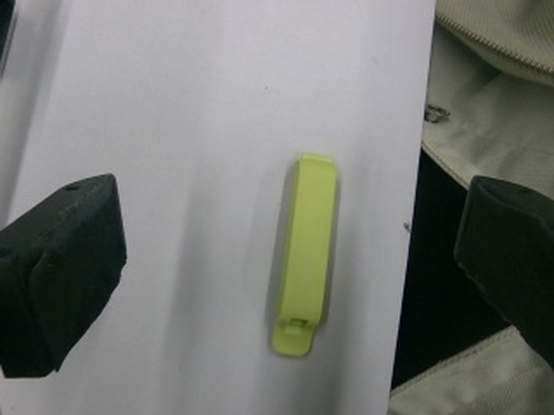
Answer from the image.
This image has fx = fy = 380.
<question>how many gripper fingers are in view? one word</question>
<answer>Two</answer>
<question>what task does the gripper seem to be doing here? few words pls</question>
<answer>Probably picking up the clip</answer>
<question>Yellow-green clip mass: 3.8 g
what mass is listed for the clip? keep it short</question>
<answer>3.8 g</answer>
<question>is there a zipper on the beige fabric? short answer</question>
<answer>Yes, there is</answer>
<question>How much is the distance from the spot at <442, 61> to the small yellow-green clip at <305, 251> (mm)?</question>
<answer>164</answer>
